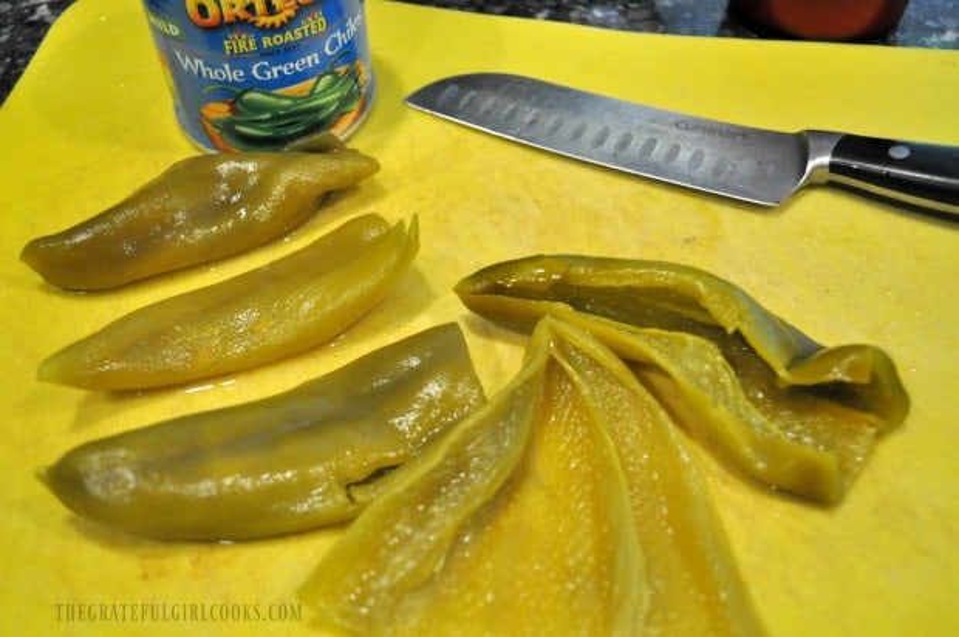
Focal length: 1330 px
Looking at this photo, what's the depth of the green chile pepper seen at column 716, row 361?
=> 330 millimetres.
